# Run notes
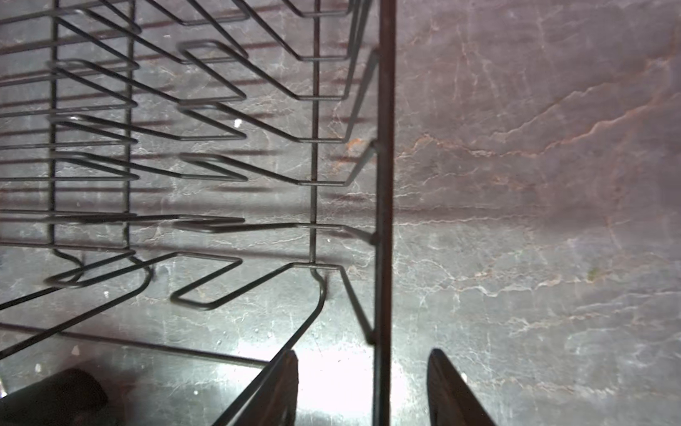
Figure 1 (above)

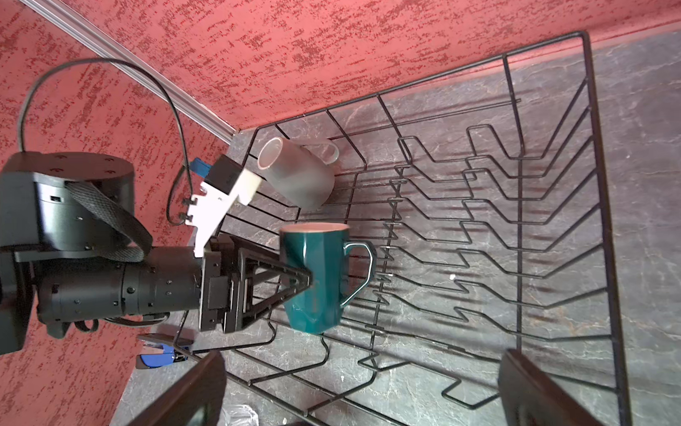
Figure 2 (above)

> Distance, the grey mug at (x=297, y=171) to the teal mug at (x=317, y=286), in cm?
I get 17.1 centimeters.
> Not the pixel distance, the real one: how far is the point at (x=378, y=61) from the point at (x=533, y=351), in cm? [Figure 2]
Straight line: 43.5 centimeters.
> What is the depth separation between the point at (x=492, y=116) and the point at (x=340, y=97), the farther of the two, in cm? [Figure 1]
About 2.7 centimeters further away.
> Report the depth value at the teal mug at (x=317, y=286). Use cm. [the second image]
It's about 30.8 centimeters away.
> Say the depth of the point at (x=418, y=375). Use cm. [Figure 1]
Somewhere near 18.5 centimeters.
